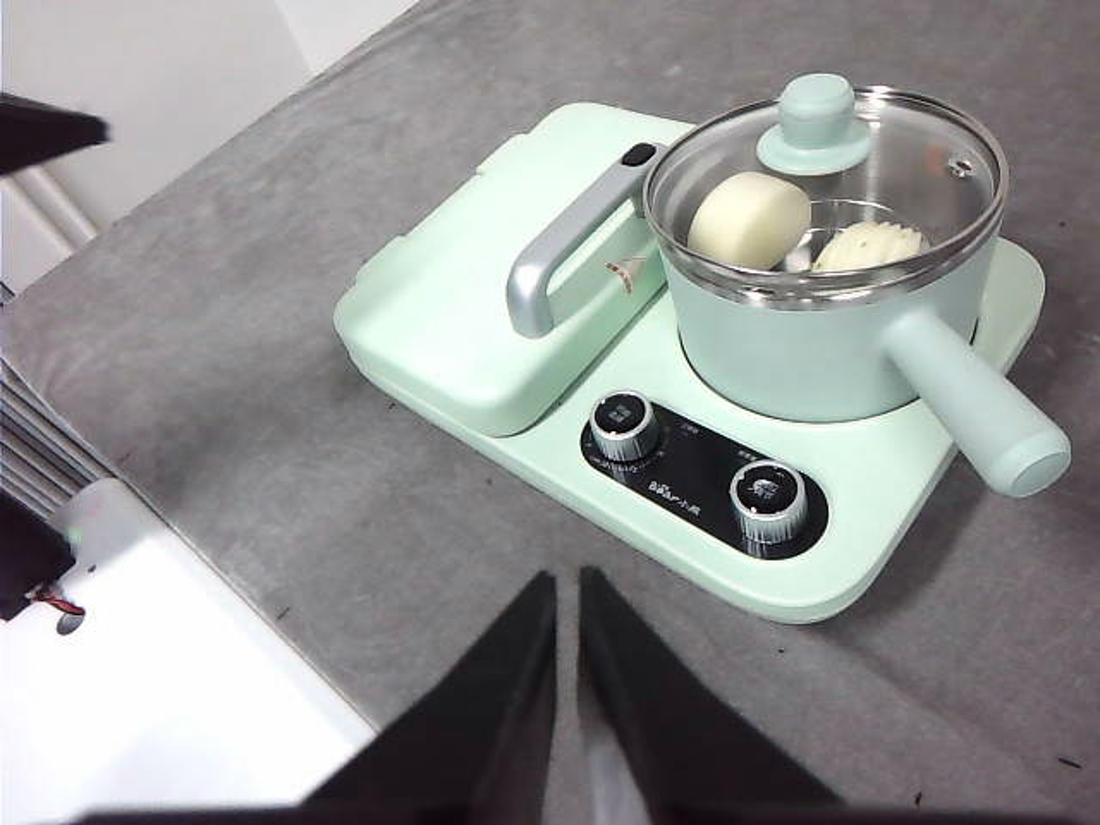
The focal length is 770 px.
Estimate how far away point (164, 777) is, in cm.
41.1
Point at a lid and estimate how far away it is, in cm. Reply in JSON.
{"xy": [827, 162], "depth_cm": 33.8}
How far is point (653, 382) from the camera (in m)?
0.426
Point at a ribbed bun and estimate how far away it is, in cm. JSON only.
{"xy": [873, 248], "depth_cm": 35.9}
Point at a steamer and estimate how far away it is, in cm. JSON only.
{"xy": [827, 342], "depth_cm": 33.7}
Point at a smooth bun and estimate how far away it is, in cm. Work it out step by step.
Position in the image: (750, 217)
Edges: (703, 200), (798, 243)
Size in the image = √((798 - 703)² + (243 - 200)²) = 104 px
Real size ≈ 5.6 cm
Distance from the camera = focal length · real size / size in the image = 770 · 5.6 / 104 = 41.5 cm
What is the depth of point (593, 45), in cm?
79.7
